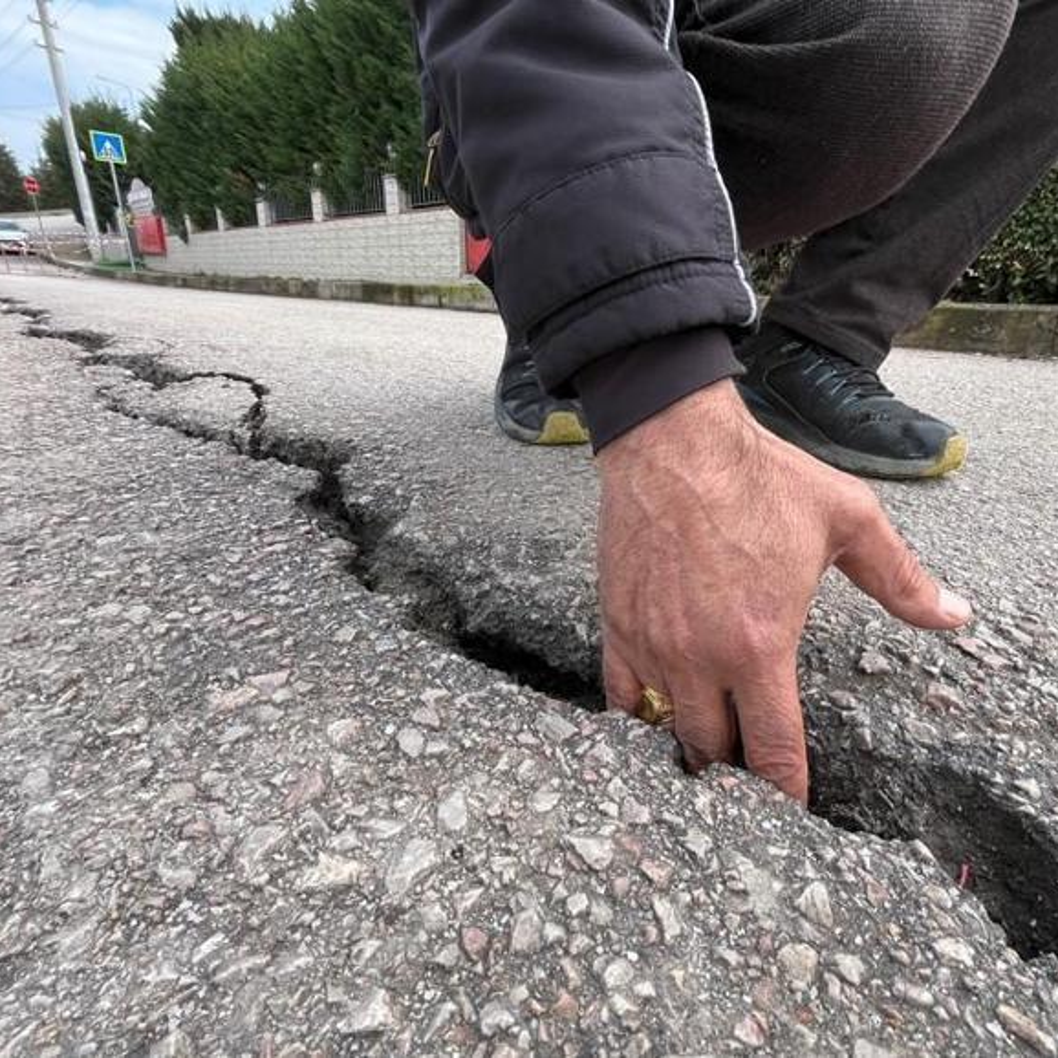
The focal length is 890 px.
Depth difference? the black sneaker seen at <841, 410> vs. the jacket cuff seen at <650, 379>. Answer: 0.433 m
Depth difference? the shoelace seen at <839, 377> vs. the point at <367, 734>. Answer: 0.424 m
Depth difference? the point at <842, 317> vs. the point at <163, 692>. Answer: 0.412 m
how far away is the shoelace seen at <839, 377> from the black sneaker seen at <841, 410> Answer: 0.044 m
